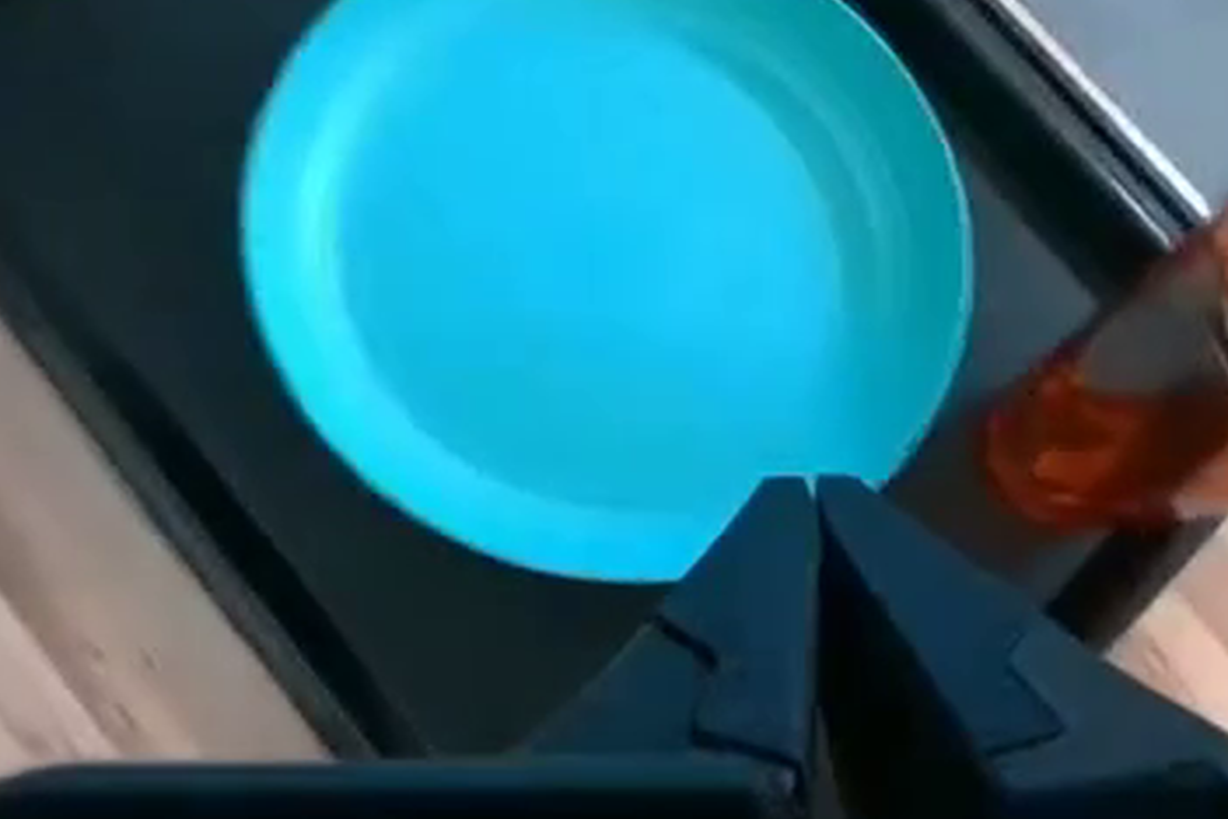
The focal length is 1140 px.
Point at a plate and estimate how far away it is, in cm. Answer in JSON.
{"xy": [610, 236], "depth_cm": 42.3}
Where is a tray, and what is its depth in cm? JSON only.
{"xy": [82, 26], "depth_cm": 41.3}
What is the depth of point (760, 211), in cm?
43.8
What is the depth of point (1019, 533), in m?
0.427
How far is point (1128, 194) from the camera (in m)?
0.460
